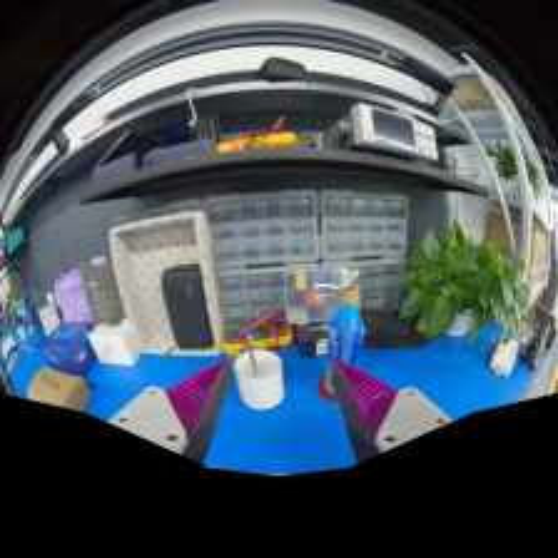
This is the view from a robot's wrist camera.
Give me the depth of the blue label at (347,335). Report lengths in centimeters. No need to be exact. Return JSON. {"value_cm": 33}
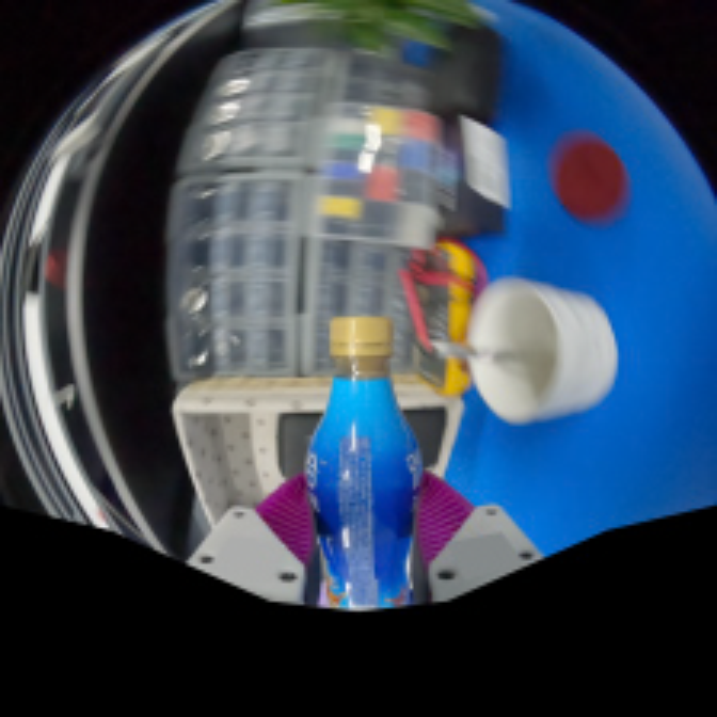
Give me the depth of the white cup at (532,344). Report lengths in centimeters. No need to be exact. Return JSON. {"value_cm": 17}
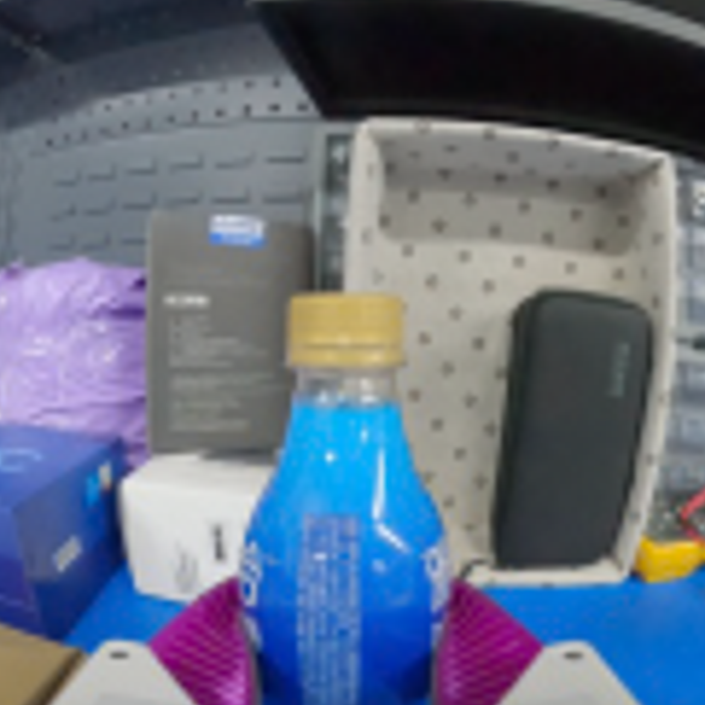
Give me the depth of the grey box at (230,323). Report lengths in centimeters. No need to be exact. Return JSON. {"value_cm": 40}
